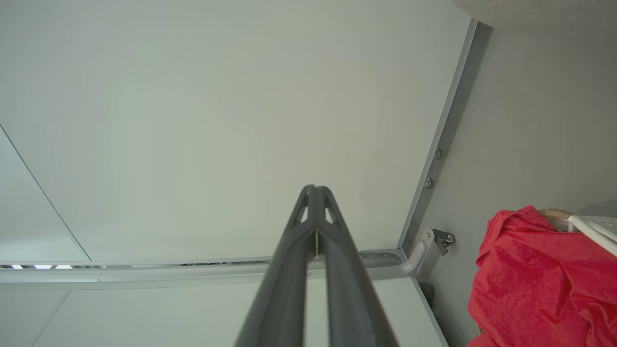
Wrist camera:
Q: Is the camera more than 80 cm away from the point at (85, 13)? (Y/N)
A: N
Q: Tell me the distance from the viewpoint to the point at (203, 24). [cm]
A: 49.0 cm
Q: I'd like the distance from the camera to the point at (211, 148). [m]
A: 0.630 m
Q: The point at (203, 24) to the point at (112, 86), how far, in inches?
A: 10.0 in
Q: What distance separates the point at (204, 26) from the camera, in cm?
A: 49.2 cm
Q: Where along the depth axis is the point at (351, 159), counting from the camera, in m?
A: 0.694 m
